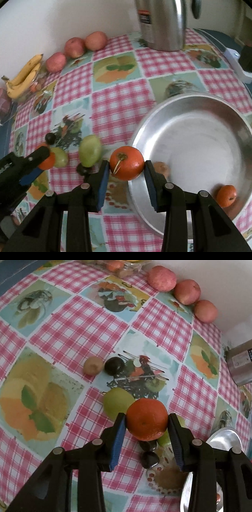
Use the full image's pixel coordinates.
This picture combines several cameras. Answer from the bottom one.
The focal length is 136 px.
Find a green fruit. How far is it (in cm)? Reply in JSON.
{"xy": [116, 402], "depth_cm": 15.0}
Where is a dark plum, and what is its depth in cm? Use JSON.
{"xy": [114, 365], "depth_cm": 17.5}
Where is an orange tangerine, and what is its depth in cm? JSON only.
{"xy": [147, 418], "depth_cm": 10.7}
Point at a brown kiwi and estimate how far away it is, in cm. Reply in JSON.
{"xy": [93, 365], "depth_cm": 16.2}
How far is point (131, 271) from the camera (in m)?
0.243
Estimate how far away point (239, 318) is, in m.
0.343
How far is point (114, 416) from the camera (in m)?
0.150
